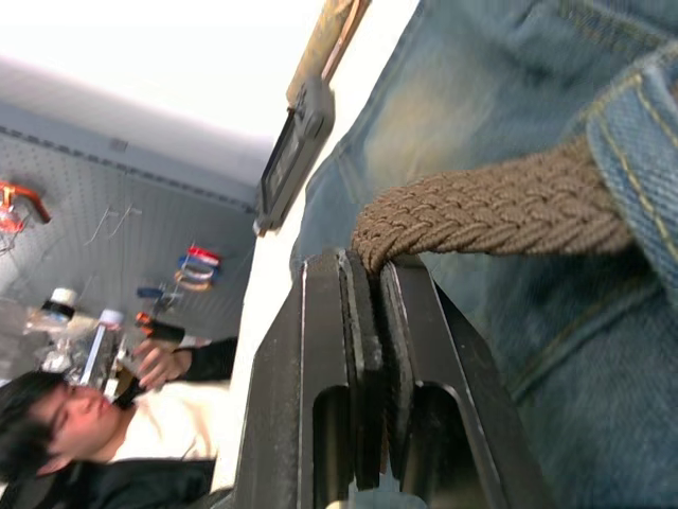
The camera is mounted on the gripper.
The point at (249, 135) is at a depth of 35.1 in.
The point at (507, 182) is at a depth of 2.9 in.
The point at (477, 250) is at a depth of 2.9 in.
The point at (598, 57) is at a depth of 5.2 in.
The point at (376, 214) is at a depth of 3.2 in.
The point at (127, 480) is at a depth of 35.1 in.
